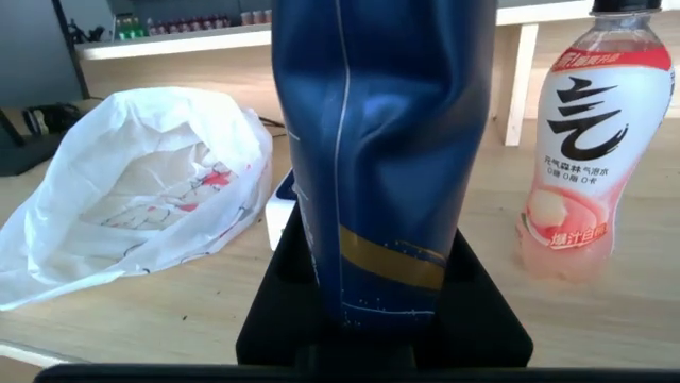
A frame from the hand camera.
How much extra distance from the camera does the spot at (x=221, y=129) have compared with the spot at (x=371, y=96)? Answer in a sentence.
The distance from the camera to the spot at (x=221, y=129) exceeds that to the spot at (x=371, y=96) by 462 mm.

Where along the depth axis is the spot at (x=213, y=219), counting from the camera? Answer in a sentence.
As far as I can tell, the spot at (x=213, y=219) is 370 mm from the camera.

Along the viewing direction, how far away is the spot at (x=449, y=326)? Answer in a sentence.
The distance between the lens and the spot at (x=449, y=326) is 68 mm.

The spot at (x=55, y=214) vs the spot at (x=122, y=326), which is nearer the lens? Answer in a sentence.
Comparing how far the spot at (x=55, y=214) and the spot at (x=122, y=326) are from the camera, the nearer is the spot at (x=122, y=326).

